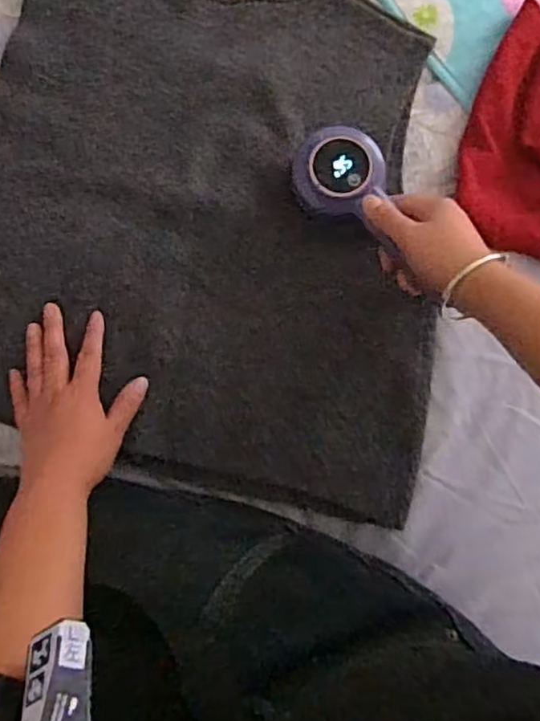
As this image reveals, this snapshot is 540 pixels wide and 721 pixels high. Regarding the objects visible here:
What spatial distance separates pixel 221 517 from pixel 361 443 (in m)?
0.135

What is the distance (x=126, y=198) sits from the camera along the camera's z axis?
0.556 meters

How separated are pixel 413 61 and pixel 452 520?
0.422m

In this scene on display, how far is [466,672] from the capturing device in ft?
1.427

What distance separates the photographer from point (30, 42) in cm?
55.0

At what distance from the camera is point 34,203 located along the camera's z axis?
0.542m

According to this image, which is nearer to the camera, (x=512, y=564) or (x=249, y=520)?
(x=249, y=520)

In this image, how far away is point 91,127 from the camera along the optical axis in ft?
1.832

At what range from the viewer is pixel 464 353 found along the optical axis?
23.58 inches

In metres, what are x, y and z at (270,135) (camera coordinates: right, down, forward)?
(0.001, -0.213, 0.578)

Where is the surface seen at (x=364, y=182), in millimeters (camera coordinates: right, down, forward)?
(78, -148, 521)

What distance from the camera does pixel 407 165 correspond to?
1.987 ft

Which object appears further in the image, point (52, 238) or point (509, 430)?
point (509, 430)

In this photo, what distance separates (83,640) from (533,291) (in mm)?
360

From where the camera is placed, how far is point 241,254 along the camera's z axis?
0.568 meters

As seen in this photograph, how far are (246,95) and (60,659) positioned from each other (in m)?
0.473

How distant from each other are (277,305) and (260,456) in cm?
13.0

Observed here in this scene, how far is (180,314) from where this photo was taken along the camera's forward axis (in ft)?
1.825

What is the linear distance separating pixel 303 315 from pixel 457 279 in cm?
14.2

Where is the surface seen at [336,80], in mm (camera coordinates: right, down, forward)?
(66, -273, 596)

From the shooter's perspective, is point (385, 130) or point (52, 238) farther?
point (385, 130)
